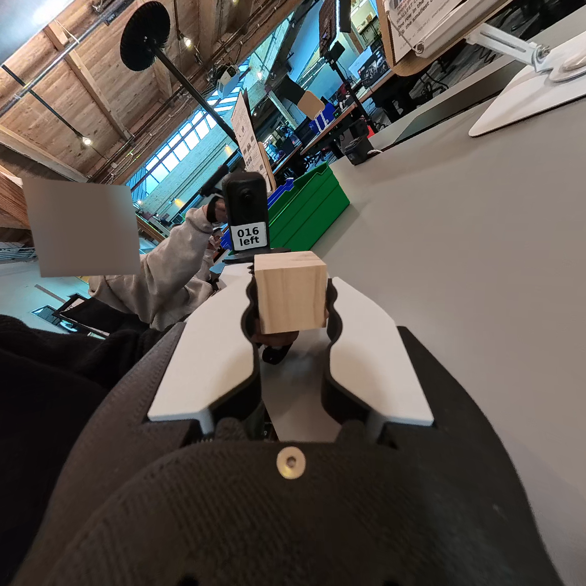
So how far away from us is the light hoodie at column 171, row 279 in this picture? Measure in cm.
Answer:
59.3 centimeters
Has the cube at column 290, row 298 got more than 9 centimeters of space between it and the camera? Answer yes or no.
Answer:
Yes
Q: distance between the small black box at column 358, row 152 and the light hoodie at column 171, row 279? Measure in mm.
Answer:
599 millimeters
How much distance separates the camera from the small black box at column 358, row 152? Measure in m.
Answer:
0.680 meters
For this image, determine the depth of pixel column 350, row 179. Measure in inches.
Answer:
26.7 inches
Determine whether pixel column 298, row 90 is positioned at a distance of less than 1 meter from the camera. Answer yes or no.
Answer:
No
